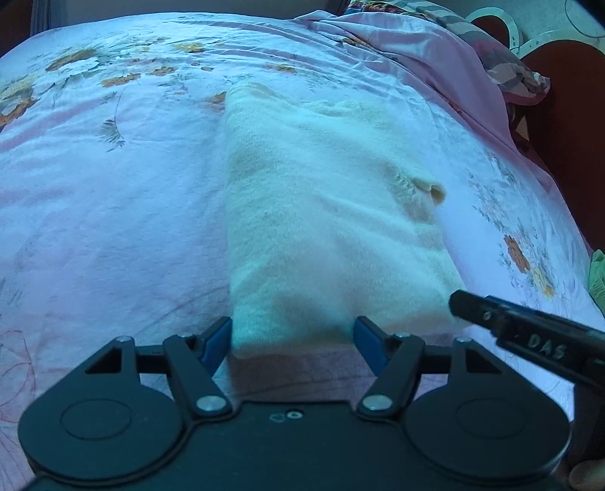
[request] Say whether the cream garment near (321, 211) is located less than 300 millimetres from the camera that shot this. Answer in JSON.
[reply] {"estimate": true}
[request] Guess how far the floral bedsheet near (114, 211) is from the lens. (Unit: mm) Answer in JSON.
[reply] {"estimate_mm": 171}
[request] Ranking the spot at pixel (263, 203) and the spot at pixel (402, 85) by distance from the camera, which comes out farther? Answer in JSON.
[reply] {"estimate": "spot at pixel (402, 85)"}
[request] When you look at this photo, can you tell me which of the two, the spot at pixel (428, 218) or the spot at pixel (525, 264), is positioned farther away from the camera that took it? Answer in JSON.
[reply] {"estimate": "spot at pixel (525, 264)"}
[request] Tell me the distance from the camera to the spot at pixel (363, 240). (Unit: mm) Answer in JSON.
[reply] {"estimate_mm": 176}
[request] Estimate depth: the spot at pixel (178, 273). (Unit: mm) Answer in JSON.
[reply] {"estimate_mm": 159}
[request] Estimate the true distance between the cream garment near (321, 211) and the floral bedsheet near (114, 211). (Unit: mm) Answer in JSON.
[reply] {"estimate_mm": 147}
